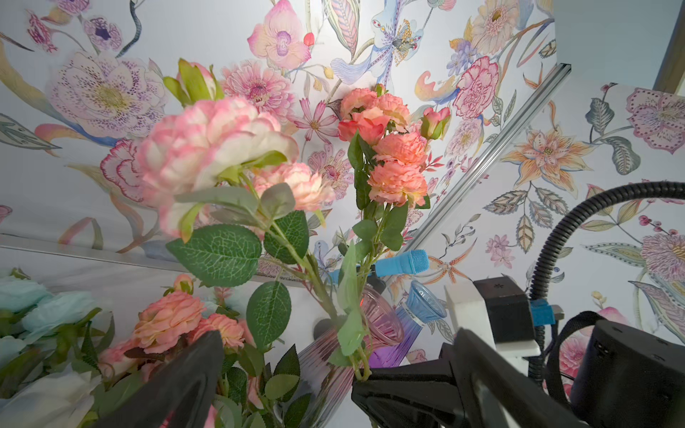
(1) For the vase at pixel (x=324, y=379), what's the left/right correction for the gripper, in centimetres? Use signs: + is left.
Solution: 2.1
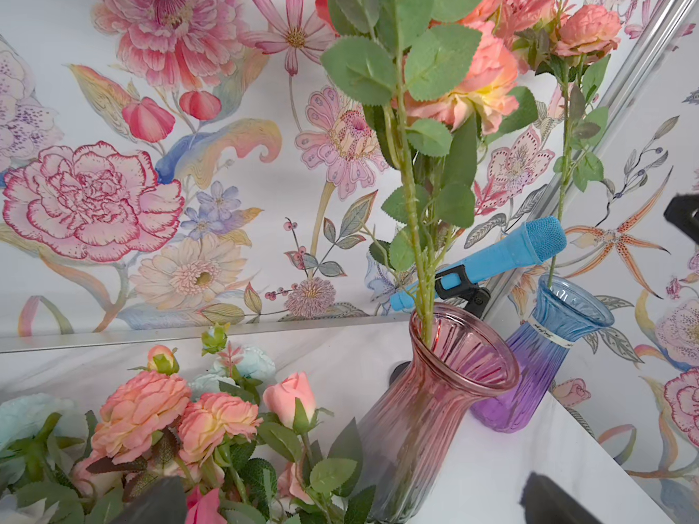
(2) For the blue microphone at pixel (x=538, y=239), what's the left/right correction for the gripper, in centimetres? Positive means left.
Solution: -20.2
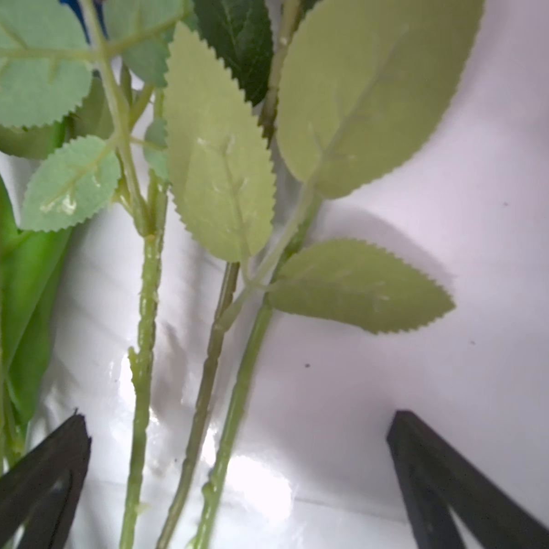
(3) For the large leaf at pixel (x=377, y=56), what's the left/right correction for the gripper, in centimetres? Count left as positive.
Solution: -3.0
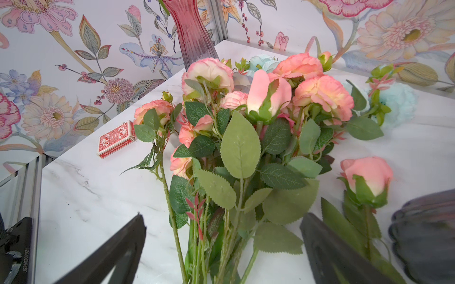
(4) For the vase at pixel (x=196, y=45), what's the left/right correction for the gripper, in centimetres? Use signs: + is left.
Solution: 6.4
